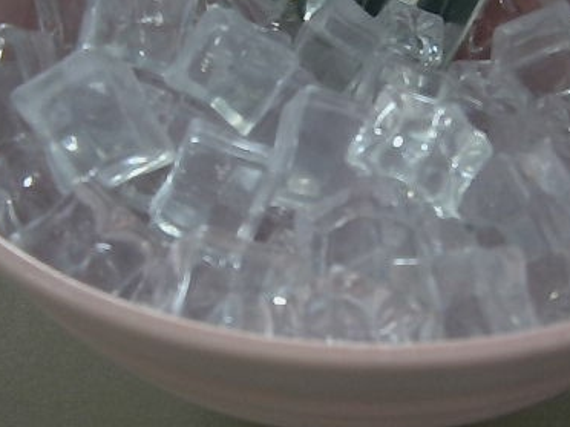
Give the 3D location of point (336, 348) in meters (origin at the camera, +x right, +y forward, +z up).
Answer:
(0.008, 0.105, -0.020)

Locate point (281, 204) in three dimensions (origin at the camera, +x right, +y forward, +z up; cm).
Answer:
(-0.1, 16.2, 0.2)

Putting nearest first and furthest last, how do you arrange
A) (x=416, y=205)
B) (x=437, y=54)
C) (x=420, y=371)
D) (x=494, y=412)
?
(x=420, y=371), (x=494, y=412), (x=416, y=205), (x=437, y=54)

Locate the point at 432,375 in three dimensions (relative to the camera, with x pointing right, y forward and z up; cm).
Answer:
(2.3, 10.9, -2.5)

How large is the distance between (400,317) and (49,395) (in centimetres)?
12.5

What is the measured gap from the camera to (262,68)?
0.597 ft

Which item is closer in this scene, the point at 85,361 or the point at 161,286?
the point at 161,286

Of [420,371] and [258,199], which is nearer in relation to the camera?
[420,371]

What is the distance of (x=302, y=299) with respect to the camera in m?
0.148

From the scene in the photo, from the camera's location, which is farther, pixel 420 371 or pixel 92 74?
pixel 92 74

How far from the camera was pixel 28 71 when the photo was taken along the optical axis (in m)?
0.179

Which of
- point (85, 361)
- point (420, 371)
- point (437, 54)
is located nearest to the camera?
point (420, 371)

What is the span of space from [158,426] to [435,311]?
105 millimetres

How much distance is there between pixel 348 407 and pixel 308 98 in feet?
0.251

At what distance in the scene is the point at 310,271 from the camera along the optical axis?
0.152 metres

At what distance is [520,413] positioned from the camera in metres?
0.207

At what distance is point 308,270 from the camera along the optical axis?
0.498ft

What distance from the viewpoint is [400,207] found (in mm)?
160

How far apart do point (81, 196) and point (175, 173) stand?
22 millimetres

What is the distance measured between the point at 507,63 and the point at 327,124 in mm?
59

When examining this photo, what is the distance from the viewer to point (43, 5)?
20.3 centimetres

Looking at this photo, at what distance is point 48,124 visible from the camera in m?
0.169

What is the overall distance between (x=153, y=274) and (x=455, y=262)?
64 mm
